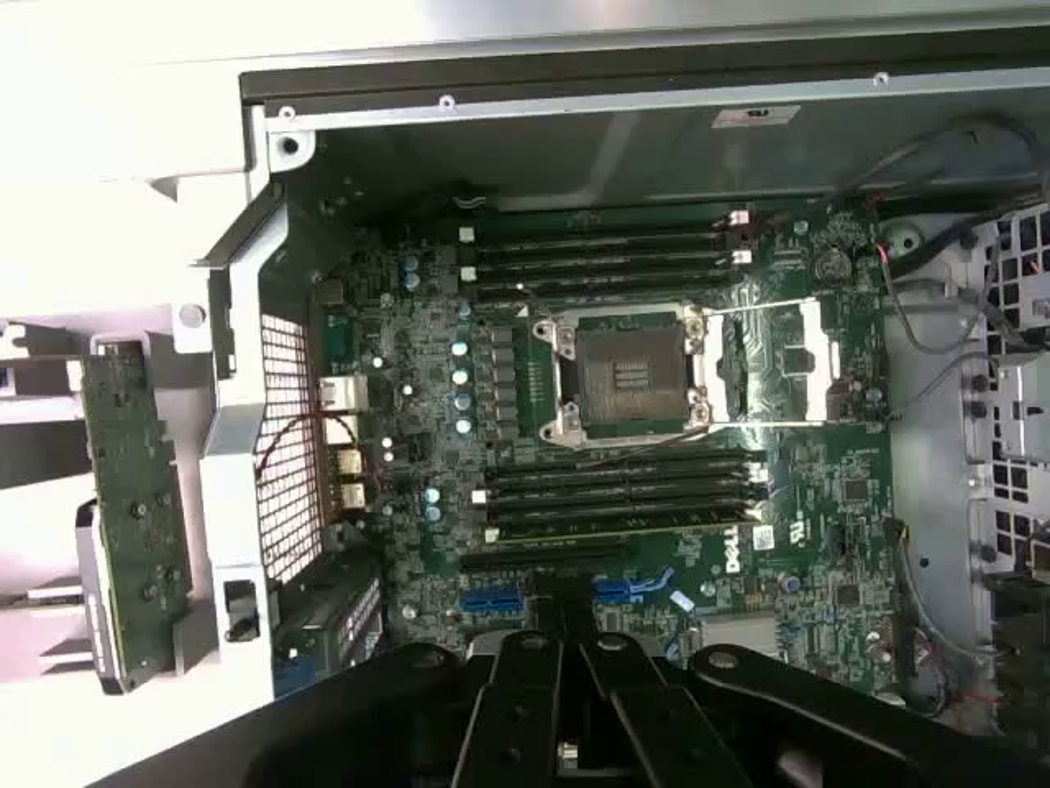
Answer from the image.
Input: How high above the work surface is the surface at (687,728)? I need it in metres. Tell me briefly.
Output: It's 0.124 m up.
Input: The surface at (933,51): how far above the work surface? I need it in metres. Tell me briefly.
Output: It's 0.000 m up.
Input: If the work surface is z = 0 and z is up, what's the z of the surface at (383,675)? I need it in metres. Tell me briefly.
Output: Its height is 0.106 m.
